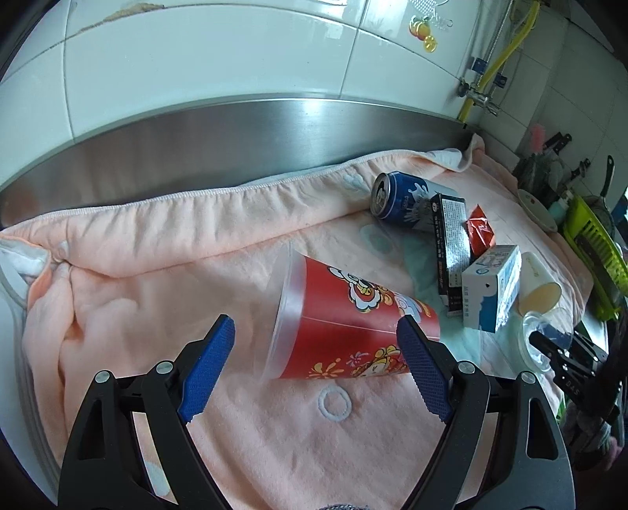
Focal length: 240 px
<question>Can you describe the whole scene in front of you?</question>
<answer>A pink cloth is spread over a surface next to a white tiled wall with a metal strip along its base. A red patterned cup lies on its side between my gripper fingers, and a blue can, small boxes, a red wrapper and a pale cup are grouped further back. On the right there are a green basket, some utensils and a yellow pipe on the wall.</answer>
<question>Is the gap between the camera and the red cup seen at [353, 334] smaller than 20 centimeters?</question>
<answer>yes</answer>
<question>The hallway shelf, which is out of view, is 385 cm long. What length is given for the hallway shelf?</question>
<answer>385 cm</answer>
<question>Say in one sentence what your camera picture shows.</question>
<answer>A red patterned cup lies on its side on a pink cloth between my gripper's two blue-padded fingers, with a can, small boxes and other items behind it.</answer>
